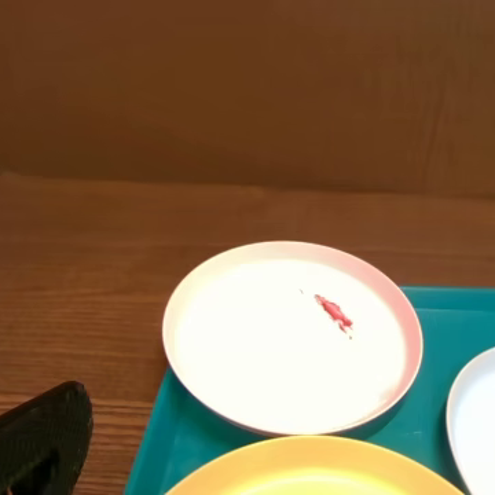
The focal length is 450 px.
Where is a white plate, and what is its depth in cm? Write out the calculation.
Pixel: (268, 362)
Edge pixels: (164, 338), (421, 338)
Apparent span = 421 - 164 = 257 px
Real span ≈ 18.0 cm
Depth = focal length * real span / apparent span = 450 * 18.0 / 257 = 31.5 cm
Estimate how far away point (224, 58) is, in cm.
54.1
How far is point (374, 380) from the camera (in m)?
0.308
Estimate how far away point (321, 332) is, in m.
0.344
